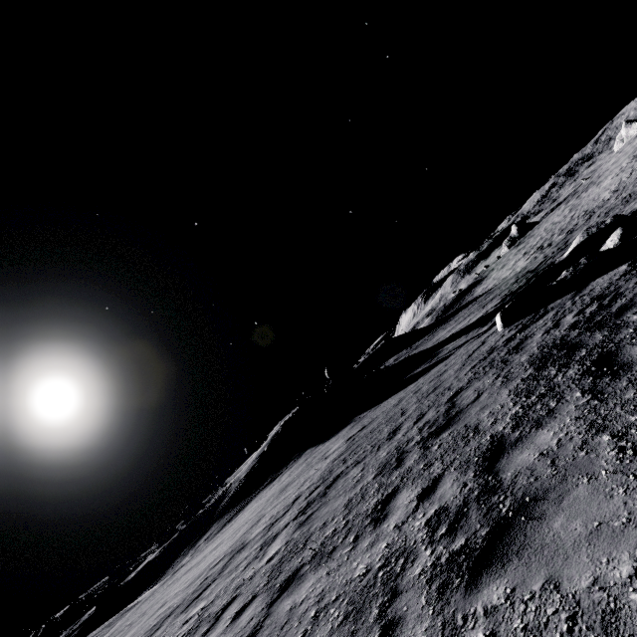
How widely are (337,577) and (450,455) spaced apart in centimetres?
262

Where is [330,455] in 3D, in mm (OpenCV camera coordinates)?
(512, 5633, 13109)

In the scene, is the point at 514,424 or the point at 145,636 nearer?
the point at 514,424

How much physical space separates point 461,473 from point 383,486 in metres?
2.11

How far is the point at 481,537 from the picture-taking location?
3.32 m

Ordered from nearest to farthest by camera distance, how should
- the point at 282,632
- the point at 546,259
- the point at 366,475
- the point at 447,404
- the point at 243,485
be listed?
the point at 282,632 → the point at 366,475 → the point at 447,404 → the point at 243,485 → the point at 546,259

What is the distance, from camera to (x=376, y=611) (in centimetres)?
340

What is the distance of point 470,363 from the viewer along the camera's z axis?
1080 centimetres

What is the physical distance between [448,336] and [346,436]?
13.6 metres

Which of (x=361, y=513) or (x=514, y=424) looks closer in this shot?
(x=514, y=424)

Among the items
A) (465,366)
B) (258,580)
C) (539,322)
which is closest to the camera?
(258,580)

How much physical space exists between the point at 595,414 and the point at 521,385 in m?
2.40

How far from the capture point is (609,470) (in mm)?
2971

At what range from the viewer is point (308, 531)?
703 centimetres

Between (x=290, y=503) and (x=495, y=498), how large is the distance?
28.4 ft

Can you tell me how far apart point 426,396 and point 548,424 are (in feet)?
22.0

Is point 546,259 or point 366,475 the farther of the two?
point 546,259

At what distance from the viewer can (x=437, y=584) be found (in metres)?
3.16

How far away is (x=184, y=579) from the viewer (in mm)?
12211

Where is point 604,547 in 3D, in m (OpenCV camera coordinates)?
(2.13, 1.71, 2.37)

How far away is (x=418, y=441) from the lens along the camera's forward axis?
7.36m

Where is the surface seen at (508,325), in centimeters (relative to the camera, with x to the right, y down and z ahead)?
(728, 29, 1223)

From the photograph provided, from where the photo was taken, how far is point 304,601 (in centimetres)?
459
